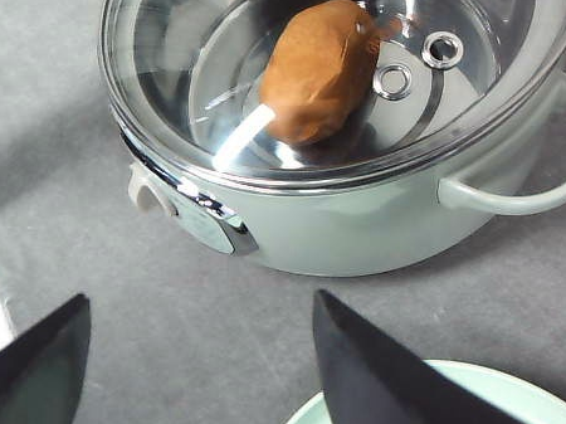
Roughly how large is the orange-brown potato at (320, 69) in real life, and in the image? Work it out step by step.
True size ≈ 8.8 cm
Opposite edges: (290, 144), (350, 0)
Apparent size = √((350 − 290)² + (144 − 0)²) = 156 px
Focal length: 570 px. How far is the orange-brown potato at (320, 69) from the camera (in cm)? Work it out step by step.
Depth = focal length × true size ÷ apparent size = 570 × 8.8 ÷ 156 = 32.2 cm
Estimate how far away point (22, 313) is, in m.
0.41
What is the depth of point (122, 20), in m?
0.33
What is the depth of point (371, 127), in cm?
35.9
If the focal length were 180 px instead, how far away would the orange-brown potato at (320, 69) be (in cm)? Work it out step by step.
Depth = focal length × true size ÷ apparent size = 180 × 8.8 ÷ 156 = 10.2 cm
